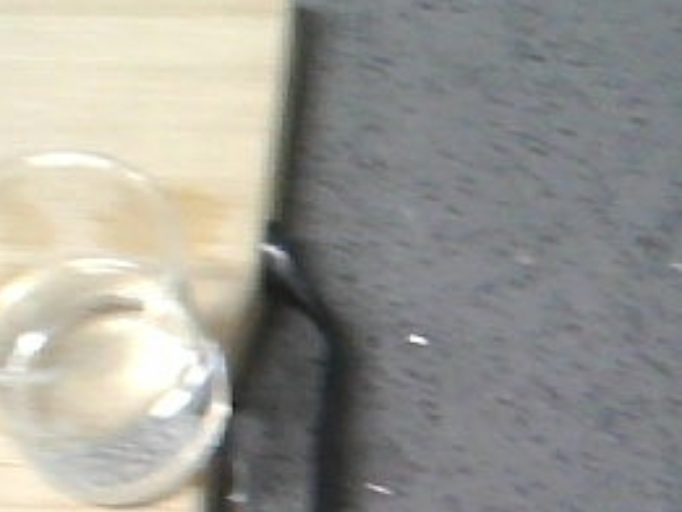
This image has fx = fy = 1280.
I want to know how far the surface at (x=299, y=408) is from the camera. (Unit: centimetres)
29.8 centimetres
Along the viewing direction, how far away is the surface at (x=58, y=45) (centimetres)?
34.6 centimetres
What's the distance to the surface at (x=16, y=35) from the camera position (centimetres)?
35.0 centimetres
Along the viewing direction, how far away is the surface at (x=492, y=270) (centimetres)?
31.5 centimetres
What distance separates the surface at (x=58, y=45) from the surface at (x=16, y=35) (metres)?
0.013 metres
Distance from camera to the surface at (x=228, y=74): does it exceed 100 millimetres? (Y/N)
Y
